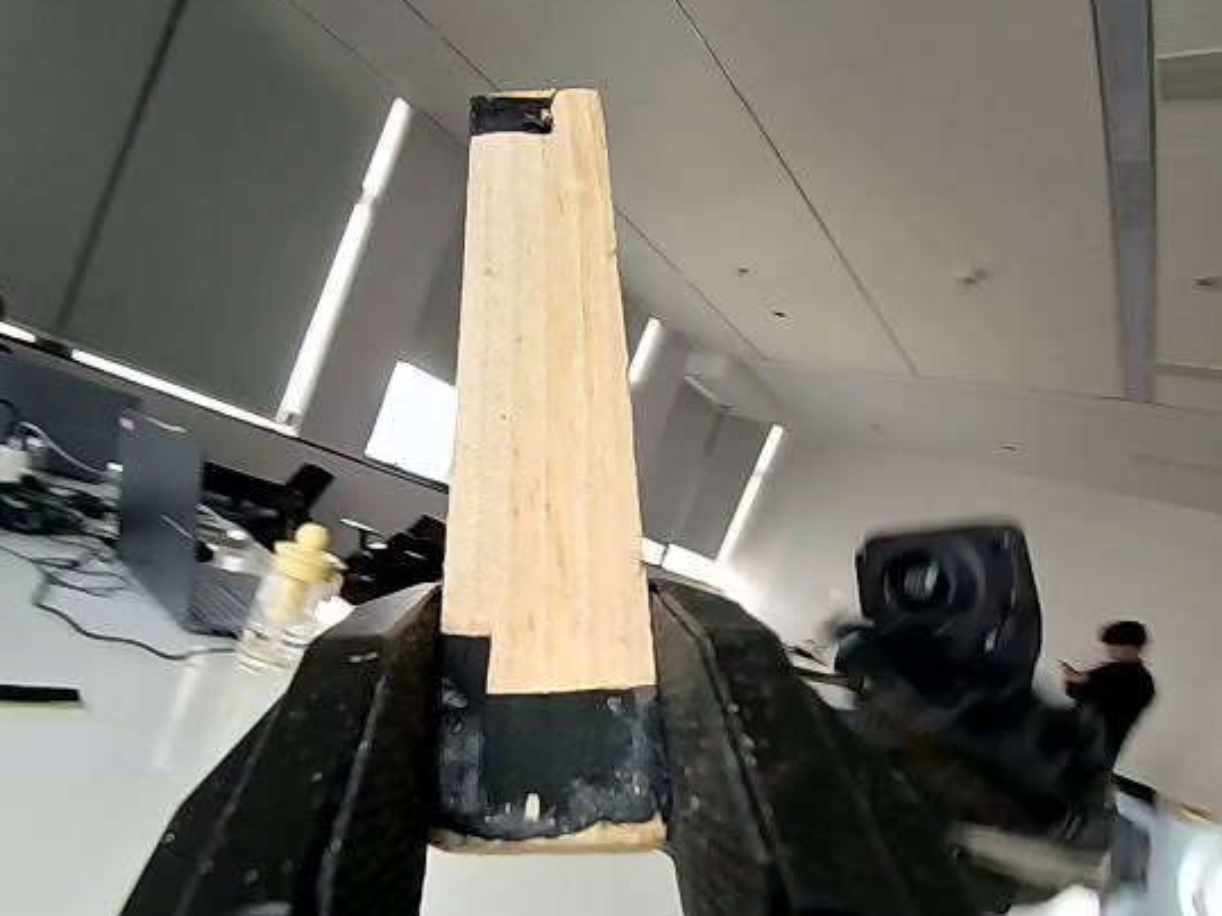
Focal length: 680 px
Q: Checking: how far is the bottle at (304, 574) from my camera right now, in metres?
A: Around 0.804 metres.
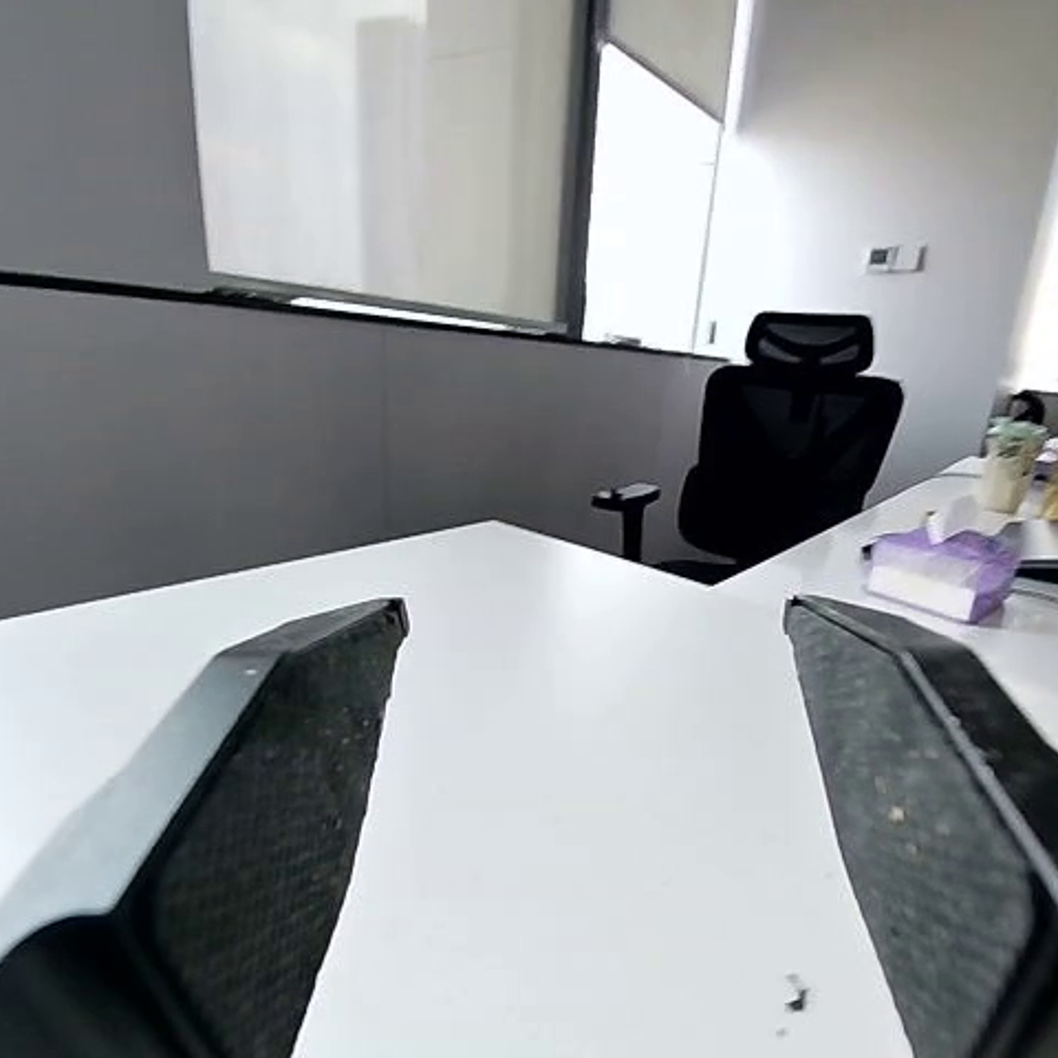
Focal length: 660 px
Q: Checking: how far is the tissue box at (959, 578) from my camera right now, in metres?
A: Around 0.577 metres.
